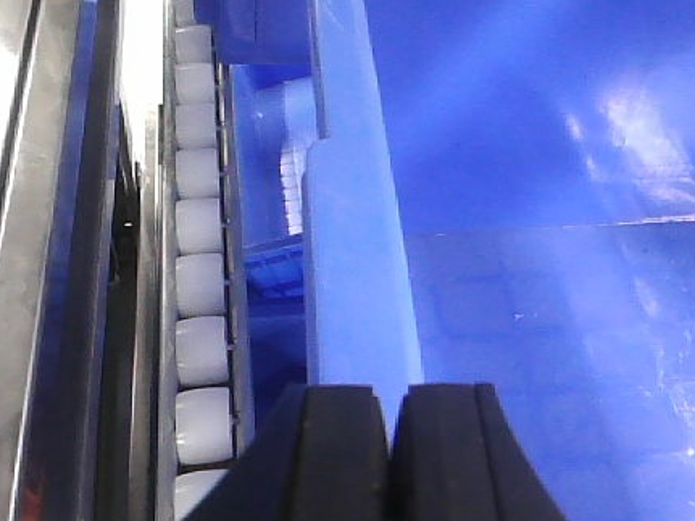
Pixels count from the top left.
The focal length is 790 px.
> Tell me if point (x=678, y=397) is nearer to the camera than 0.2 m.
No.
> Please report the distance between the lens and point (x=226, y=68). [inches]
Depth: 19.4 in.
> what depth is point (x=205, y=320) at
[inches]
I'd estimate 15.8 in.
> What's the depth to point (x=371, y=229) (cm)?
19.7 cm.
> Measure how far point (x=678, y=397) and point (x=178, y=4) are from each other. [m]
0.402 m
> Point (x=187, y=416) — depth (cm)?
It's roughly 36.4 cm from the lens.
